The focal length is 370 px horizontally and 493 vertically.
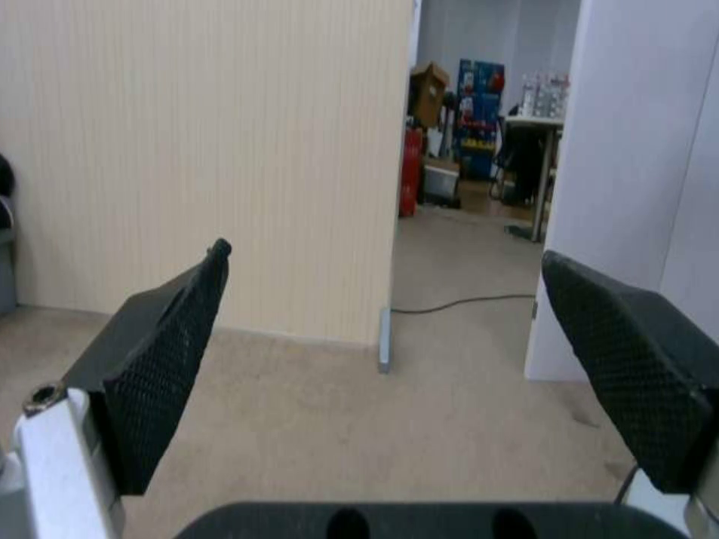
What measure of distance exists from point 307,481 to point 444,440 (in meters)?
0.330

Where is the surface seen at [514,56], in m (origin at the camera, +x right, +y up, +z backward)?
(2.379, 2.458, -5.637)

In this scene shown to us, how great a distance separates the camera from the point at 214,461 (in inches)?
29.07

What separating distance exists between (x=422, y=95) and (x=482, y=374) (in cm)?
349.5

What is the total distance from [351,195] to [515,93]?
557.5 centimetres

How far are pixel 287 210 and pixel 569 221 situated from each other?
0.817m

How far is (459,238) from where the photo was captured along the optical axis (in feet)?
8.696

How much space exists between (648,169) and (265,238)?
1.109 meters

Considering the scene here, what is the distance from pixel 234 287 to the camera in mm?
1171

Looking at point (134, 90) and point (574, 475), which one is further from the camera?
point (134, 90)

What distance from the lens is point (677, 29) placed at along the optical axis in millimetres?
945

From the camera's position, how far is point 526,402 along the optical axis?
102.2cm

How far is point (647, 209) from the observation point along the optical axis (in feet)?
3.402

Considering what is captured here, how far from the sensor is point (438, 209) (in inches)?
140.09

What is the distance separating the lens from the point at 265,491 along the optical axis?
0.693 m

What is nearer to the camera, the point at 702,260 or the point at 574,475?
the point at 574,475

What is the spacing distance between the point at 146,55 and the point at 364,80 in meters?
0.623

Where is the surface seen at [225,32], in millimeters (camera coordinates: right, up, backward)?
(-379, 502, -1032)

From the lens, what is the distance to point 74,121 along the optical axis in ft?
3.539

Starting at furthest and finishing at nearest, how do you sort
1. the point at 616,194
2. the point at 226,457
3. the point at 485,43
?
the point at 485,43 > the point at 616,194 > the point at 226,457

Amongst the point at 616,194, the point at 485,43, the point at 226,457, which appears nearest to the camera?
the point at 226,457

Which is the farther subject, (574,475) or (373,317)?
(373,317)

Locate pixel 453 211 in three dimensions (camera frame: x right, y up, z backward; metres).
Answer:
(0.902, 0.420, -3.562)
